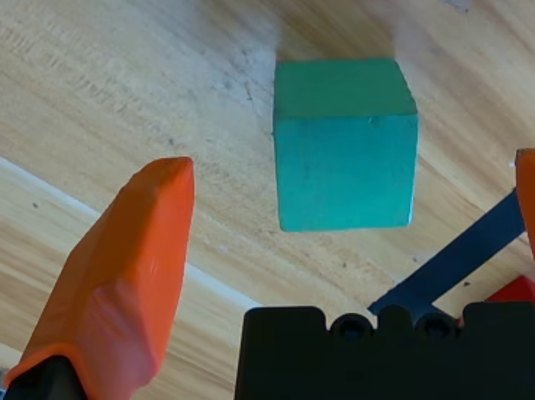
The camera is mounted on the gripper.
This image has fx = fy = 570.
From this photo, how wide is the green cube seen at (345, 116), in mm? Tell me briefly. The real width of the green cube seen at (345, 116) is roughly 40 mm.
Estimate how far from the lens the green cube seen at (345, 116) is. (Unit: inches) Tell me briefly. The range from the camera to the green cube seen at (345, 116) is 6.2 in.
